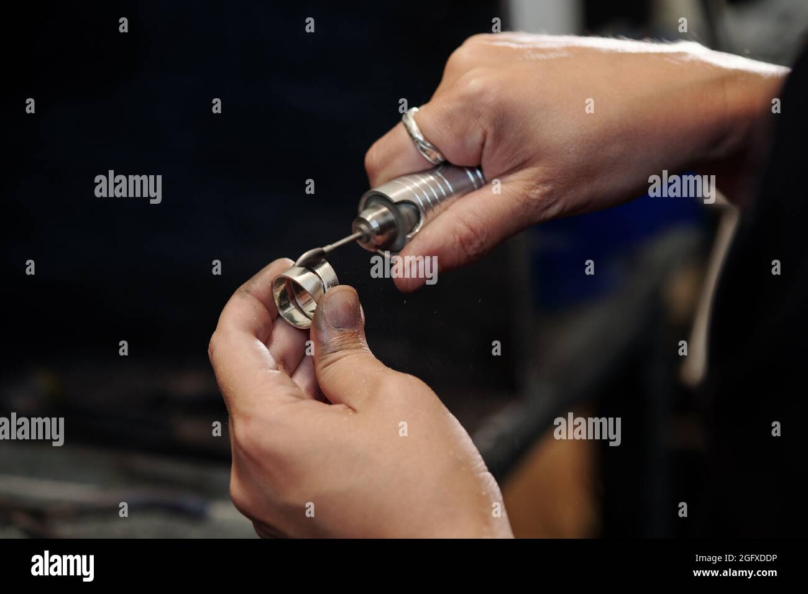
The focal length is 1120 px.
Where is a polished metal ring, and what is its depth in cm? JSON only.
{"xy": [302, 290], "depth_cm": 33.5}
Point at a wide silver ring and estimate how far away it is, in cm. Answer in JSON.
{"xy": [420, 140], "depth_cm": 36.5}
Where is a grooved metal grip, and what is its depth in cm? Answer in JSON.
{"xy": [427, 191], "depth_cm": 35.4}
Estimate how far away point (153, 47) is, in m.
0.453
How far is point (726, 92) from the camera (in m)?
0.392
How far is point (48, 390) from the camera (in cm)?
53.0
